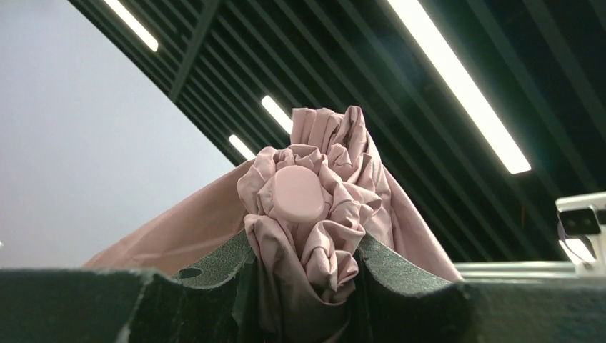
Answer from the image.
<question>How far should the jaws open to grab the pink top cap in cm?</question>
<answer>1.7 cm</answer>
